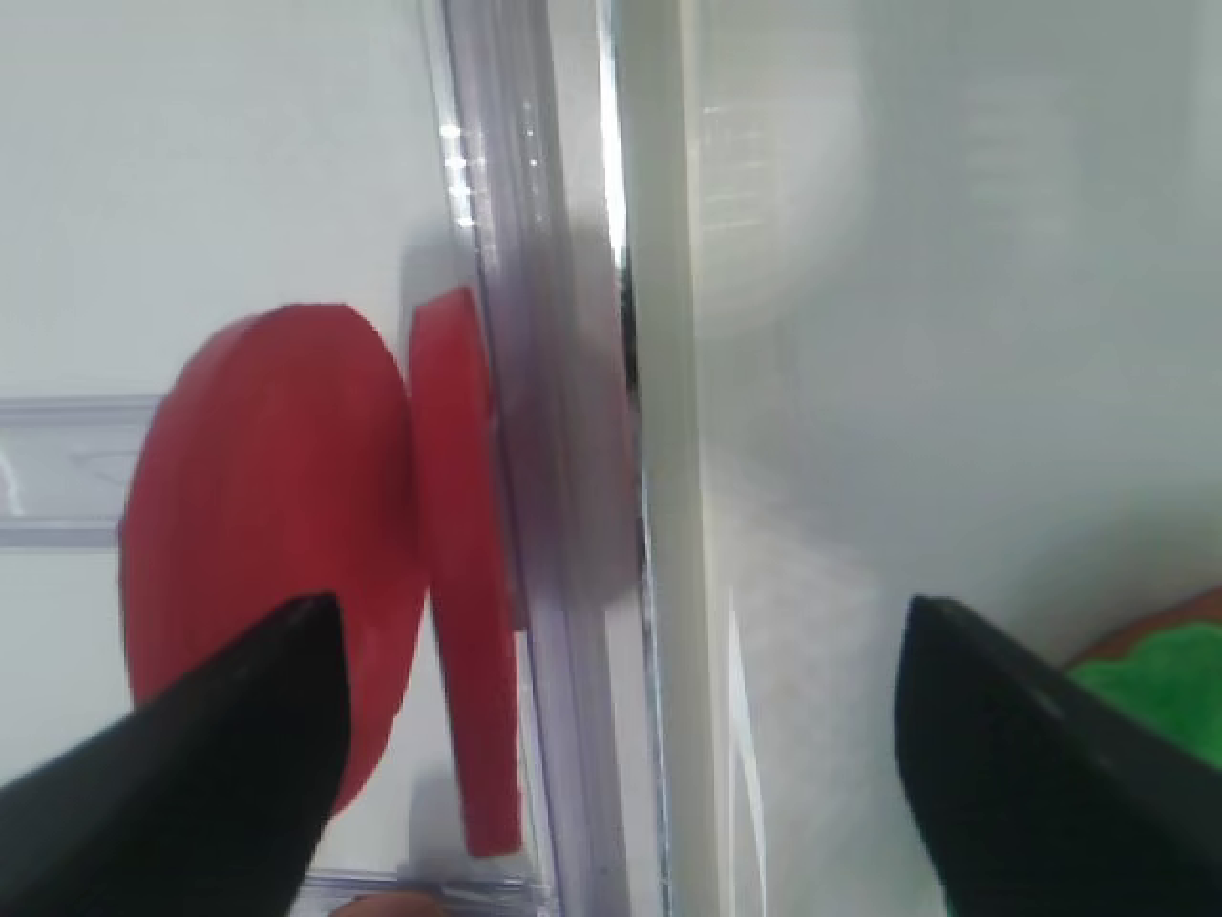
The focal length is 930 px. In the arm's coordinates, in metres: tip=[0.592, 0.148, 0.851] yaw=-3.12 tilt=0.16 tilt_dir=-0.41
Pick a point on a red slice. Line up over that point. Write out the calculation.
Red slice: at (447, 367)
Spot straight below the gripper: (663, 456)
Error right in the picture ≈ -0.023 m
Error up in the picture ≈ 0.034 m
Picture right, in the arm's axes = (cos(yaw), sin(yaw)) = (cos(-3.12), sin(-3.12)) = (-1.000, -0.022)
Picture up, in the arm's axes = (-sin(yaw), cos(yaw)) = (0.022, -1.000)
Move = error right * picture right + error up * picture up = -0.023 * (-1.000, -0.022) + 0.034 * (0.022, -1.000) = (0.024, -0.033) m
New position = tip + move = (0.592, 0.148) + (0.024, -0.033) = (0.616, 0.115) m
Distance to move = sqrt(0.024^2 + (-0.033)^2) = 0.041 m
Lined up before the move (within 0.02 m)? 0.041 >= 0.02, so no
